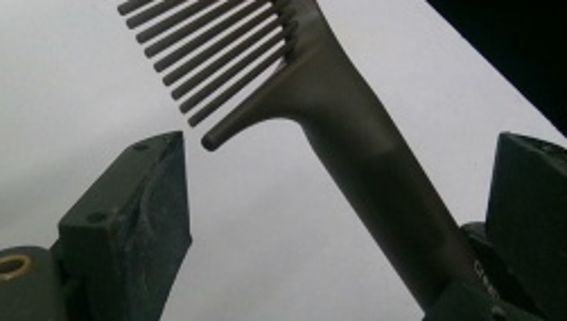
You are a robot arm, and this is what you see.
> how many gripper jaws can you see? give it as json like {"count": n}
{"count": 2}
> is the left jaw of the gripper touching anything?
no, nothing
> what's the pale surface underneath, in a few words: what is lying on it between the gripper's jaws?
a dark wide-toothed comb
> how far away is the surface at [265, 204] from the dark comb seen at [308, 80]
(Unit: cm)
14.6 centimetres
> Say which is nearer to the lens: the surface at [425, 129] or the surface at [80, 263].
the surface at [80, 263]
> Is the dark comb seen at [308, 80] further back in the scene than the surface at [373, 263]? (Y/N)
N
